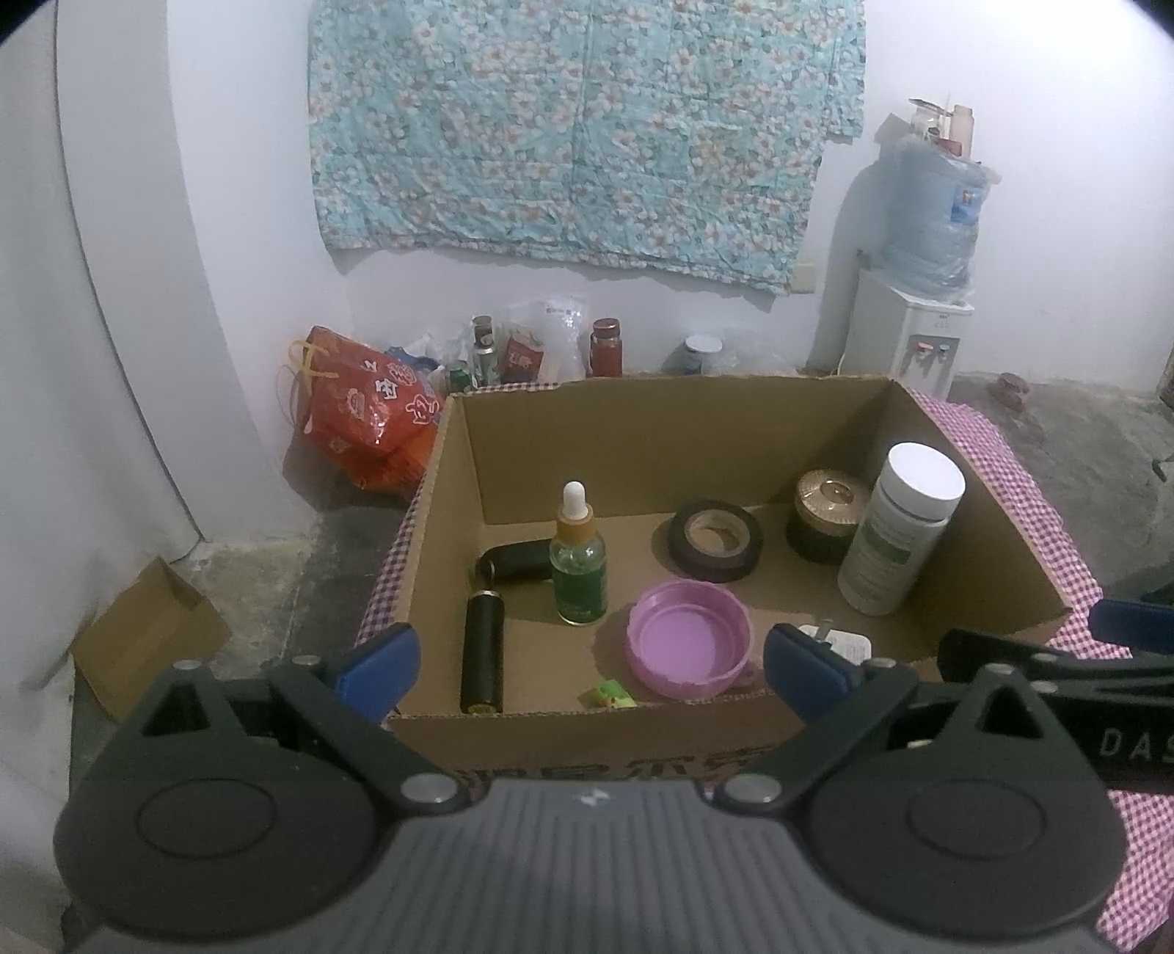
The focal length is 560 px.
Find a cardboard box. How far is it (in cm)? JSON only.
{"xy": [650, 445], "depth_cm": 40.1}
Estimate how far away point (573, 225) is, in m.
1.291
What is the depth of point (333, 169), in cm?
109.9
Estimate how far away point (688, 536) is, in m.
0.401
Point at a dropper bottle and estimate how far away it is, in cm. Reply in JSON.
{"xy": [577, 548], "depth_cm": 33.0}
